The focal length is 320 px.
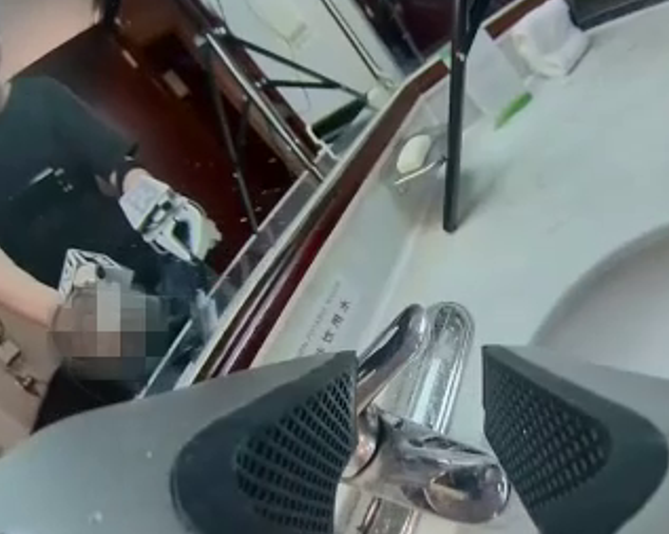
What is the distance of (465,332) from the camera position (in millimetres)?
261

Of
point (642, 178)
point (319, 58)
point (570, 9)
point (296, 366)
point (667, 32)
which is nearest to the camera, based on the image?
point (296, 366)

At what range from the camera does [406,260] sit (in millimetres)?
379

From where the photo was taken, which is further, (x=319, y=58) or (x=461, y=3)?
(x=319, y=58)

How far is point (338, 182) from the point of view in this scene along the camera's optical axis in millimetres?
335

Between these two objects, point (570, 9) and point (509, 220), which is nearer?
point (509, 220)

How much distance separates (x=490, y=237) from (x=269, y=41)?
0.810 meters

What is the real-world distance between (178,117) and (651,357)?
5.908 ft

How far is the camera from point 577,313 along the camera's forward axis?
0.197 metres

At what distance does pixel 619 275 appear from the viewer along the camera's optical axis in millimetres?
182

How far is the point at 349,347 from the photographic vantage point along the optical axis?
1.080ft

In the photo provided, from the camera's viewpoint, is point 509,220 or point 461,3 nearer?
point 461,3

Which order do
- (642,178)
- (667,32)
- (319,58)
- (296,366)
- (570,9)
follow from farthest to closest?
(319,58), (570,9), (667,32), (642,178), (296,366)

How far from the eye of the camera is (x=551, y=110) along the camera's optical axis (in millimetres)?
346

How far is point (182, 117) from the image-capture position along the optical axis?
1447 mm

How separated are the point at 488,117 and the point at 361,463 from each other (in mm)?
474

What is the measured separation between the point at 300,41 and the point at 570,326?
877mm

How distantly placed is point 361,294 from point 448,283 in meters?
0.092

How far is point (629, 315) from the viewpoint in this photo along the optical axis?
16.5 cm

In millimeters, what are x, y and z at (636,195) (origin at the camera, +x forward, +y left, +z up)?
(194, -264, 51)

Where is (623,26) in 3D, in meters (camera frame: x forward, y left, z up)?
(0.314, -0.523, 0.435)

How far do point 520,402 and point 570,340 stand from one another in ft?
0.475

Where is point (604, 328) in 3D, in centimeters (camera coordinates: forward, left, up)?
(17.6, -18.5, -5.5)
